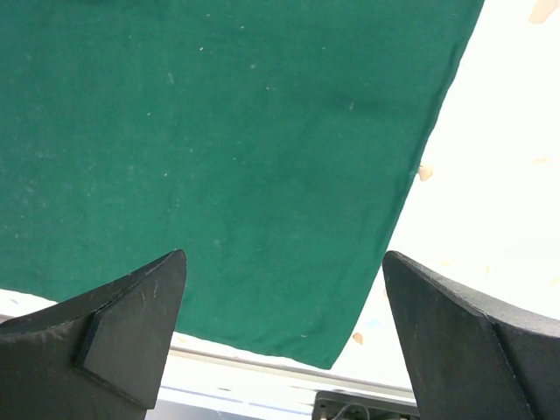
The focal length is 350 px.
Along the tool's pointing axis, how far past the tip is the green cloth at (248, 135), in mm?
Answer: 127 mm
